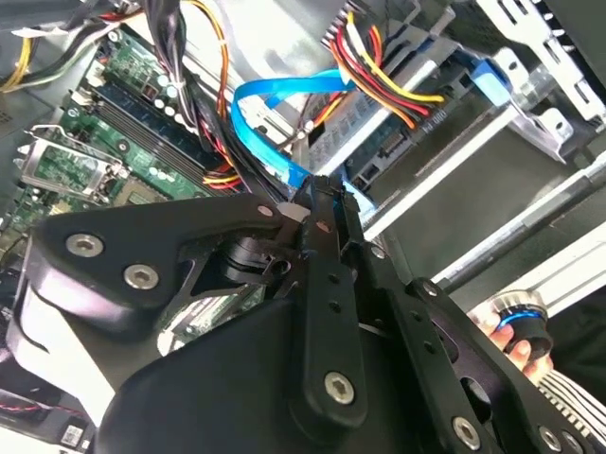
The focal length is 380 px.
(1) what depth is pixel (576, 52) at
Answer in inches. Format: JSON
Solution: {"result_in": 5.2}
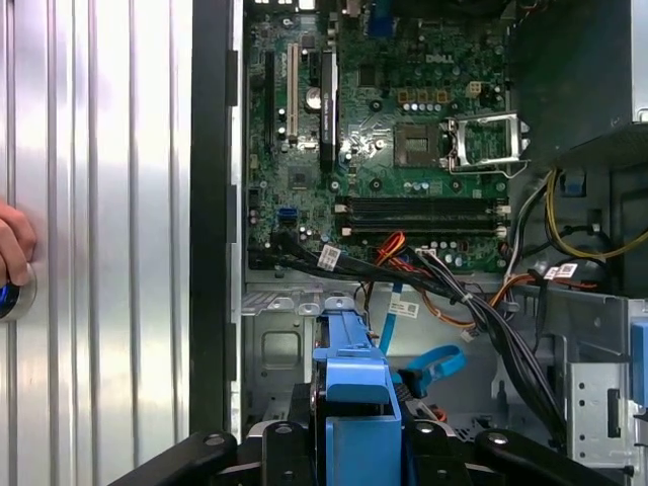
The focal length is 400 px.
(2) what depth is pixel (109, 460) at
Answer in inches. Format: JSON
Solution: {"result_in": 15.2}
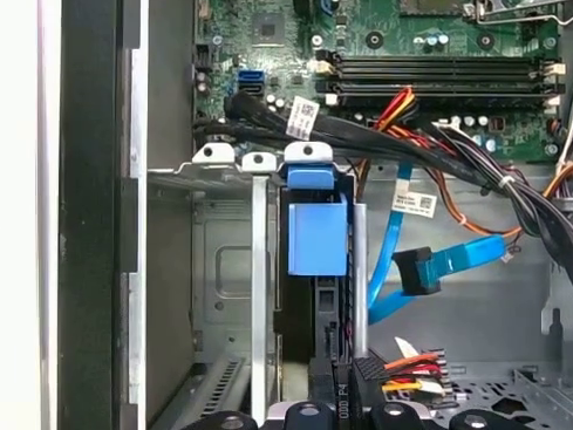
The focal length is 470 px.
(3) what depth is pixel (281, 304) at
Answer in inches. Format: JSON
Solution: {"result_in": 6.9}
